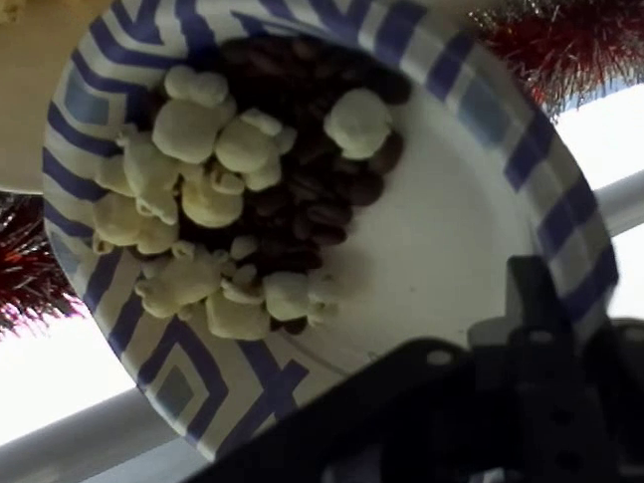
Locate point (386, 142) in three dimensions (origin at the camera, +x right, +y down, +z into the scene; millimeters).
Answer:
(16, -25, 182)

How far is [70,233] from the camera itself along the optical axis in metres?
0.219

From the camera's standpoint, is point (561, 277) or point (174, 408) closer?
point (561, 277)

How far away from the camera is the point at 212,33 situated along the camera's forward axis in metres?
0.168

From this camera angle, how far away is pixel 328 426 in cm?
10.4

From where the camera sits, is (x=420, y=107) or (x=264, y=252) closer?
(x=420, y=107)

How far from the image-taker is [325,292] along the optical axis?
214 mm

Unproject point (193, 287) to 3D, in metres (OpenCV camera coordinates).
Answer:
(-0.036, 0.013, 0.218)

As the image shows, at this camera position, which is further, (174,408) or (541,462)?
(174,408)

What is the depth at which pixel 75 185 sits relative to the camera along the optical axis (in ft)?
0.686

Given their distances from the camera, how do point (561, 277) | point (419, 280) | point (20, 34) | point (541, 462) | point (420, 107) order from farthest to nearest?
point (20, 34) → point (419, 280) → point (420, 107) → point (561, 277) → point (541, 462)

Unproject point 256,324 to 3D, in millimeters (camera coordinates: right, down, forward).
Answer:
(-19, 24, 222)

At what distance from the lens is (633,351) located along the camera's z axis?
0.118 metres

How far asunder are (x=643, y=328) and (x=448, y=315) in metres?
0.076

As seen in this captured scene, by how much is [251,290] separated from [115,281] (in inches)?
1.57

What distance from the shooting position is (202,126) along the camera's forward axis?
0.187 metres

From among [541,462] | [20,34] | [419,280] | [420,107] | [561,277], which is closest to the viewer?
[541,462]

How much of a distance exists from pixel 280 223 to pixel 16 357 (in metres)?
0.301

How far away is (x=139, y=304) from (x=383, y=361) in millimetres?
122

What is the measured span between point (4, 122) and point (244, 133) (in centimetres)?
9.3

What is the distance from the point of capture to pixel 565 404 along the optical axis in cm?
9.7

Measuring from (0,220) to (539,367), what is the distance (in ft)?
1.010

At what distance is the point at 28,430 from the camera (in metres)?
0.522
